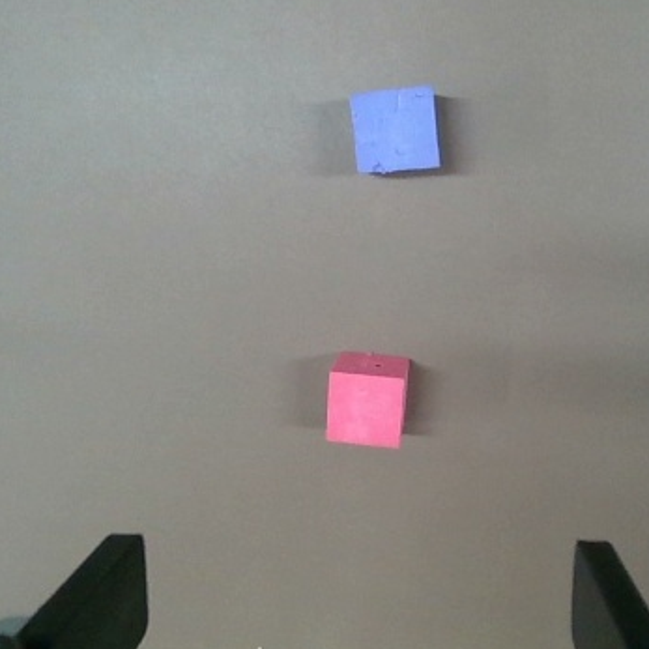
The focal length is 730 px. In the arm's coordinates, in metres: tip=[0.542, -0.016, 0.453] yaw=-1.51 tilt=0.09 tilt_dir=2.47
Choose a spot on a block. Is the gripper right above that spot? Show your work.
Block: at (369, 384)
Going straight down, the gripper lands at: (426, 297)
Gap right in the image ~ -0.044 m
Gap up in the image ~ -0.061 m
Image right, in the arm's axes = (cos(yaw), sin(yaw)) = (cos(-1.51), sin(-1.51)) = (0.061, -0.998)
Image up, in the arm's axes = (-sin(yaw), cos(yaw)) = (0.998, 0.061)
Move = gap right * image right + gap up * image up = -0.044 * (0.061, -0.998) + (-0.061) * (0.998, 0.061) = (-0.064, 0.040) m
New position = tip + move = (0.542, -0.016) + (-0.064, 0.040) = (0.478, 0.024) m
Distance to move = sqrt((-0.064)**2 + 0.040**2) = 0.075 m
Lined up (within 0.02 m)? 0.075 >= 0.02, so no
